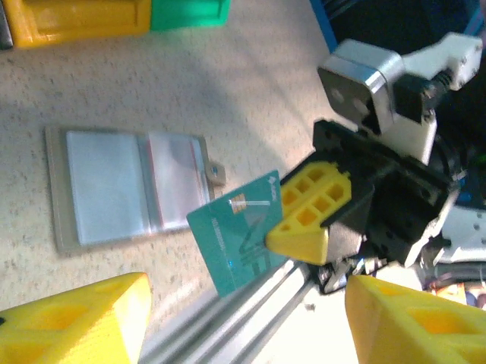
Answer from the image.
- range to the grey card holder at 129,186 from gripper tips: 205 mm
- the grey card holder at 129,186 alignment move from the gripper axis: left 107 mm, then down 52 mm
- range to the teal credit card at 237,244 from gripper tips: 80 mm
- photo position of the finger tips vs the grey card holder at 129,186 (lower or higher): lower
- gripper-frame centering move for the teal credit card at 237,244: left 6 mm, then down 38 mm
